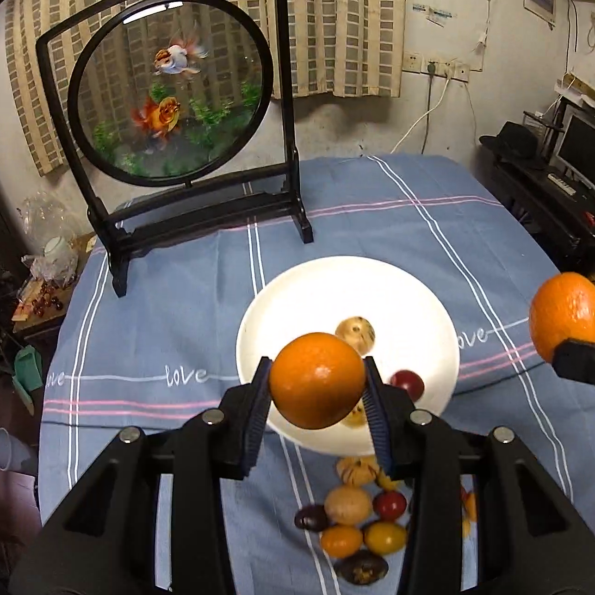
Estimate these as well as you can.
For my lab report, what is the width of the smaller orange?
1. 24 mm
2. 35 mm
2.
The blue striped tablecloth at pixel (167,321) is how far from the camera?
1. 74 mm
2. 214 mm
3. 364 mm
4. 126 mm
3.
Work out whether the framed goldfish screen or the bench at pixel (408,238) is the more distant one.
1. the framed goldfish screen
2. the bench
2.
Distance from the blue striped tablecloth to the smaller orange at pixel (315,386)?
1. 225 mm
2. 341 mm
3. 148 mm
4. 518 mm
2.
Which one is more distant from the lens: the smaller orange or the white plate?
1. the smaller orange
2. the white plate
2.
